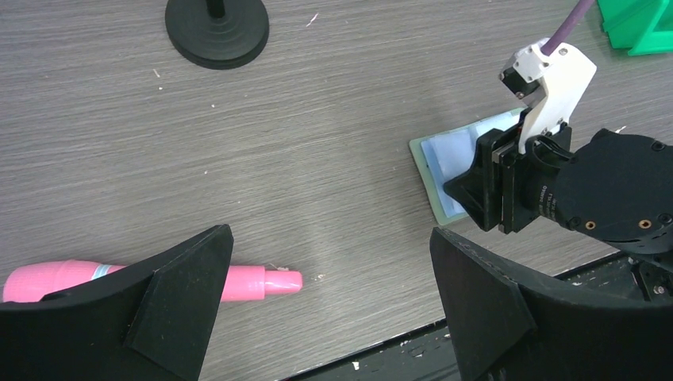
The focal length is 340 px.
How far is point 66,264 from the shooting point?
0.284 metres

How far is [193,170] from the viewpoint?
0.347 metres

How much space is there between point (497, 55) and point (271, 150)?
328 millimetres

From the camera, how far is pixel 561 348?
64 mm

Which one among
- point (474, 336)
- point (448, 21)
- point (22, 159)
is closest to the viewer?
point (474, 336)

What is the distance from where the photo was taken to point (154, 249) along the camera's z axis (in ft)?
1.069

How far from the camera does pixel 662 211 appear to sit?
166 millimetres

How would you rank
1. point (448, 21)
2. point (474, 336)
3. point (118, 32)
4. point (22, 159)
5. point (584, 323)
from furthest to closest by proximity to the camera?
point (448, 21) > point (118, 32) > point (22, 159) > point (474, 336) > point (584, 323)

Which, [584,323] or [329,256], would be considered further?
[329,256]

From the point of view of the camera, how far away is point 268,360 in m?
0.329

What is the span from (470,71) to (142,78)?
38.7 centimetres

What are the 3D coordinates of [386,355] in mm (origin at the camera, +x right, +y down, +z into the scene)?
(51, 170, 351)

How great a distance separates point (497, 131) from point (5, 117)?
446 millimetres

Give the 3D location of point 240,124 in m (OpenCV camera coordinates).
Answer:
(-0.103, -0.072, 0.366)

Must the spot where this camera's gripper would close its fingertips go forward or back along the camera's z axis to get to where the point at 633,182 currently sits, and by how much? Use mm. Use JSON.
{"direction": "forward", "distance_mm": 25}

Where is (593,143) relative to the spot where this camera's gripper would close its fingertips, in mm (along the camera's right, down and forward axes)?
(145, -45, 39)

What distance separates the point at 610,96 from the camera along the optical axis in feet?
1.590

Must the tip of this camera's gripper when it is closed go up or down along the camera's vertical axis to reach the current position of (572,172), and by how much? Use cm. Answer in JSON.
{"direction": "up", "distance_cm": 2.9}

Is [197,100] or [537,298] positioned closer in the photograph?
[537,298]

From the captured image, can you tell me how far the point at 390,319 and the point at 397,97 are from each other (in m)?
0.254

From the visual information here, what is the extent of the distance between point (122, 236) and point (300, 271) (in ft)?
0.566

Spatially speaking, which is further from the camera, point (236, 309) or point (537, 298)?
point (236, 309)

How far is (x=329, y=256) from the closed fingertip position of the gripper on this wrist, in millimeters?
216

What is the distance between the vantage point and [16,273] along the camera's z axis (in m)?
0.274

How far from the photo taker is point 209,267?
0.403 feet

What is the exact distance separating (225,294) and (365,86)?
27.3 centimetres

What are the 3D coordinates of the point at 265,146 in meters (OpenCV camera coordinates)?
(-0.076, -0.048, 0.367)
